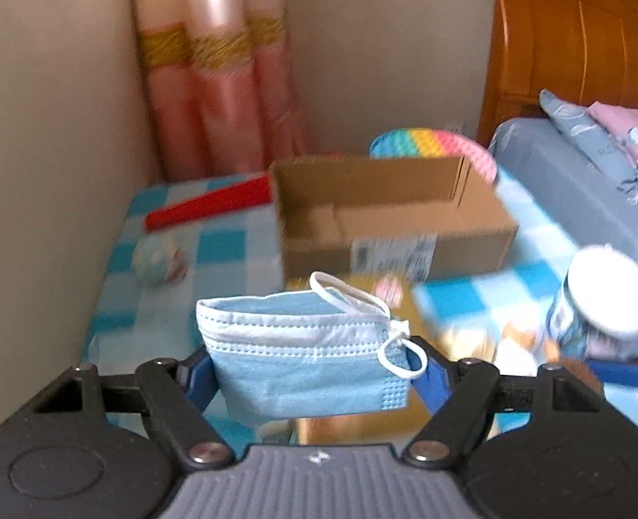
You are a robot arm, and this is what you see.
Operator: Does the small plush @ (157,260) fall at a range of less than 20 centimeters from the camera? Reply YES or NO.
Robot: NO
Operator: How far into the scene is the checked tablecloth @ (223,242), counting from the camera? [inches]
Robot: 16.1
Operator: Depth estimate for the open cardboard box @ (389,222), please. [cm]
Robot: 42.2
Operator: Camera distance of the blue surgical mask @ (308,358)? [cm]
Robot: 12.2
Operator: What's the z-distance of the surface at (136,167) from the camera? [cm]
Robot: 50.0
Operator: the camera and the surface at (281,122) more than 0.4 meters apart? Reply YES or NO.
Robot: YES
